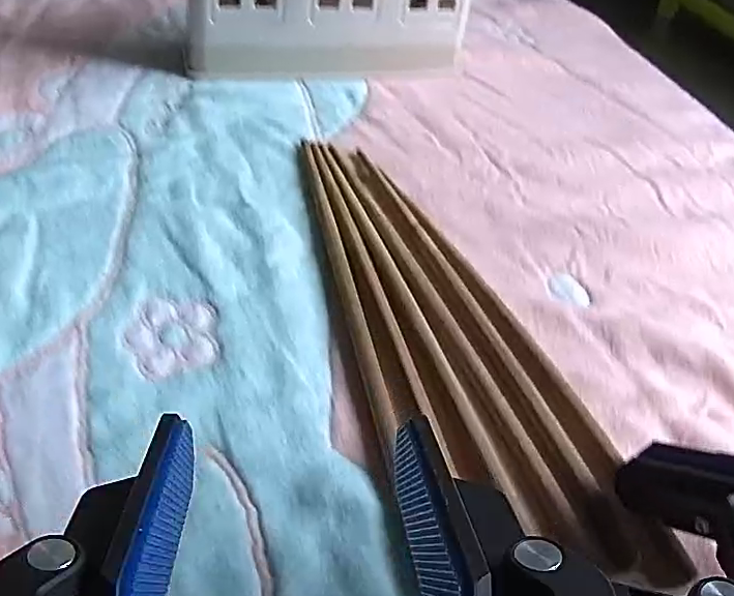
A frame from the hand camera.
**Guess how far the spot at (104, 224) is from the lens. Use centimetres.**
Approximately 26.6 cm

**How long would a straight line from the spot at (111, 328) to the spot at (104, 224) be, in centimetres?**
Approximately 6.3 cm

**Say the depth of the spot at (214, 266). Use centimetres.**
Approximately 25.8 cm

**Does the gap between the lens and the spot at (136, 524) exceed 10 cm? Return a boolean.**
False

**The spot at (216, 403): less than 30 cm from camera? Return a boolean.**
True

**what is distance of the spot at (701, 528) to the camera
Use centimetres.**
Approximately 16.1 cm

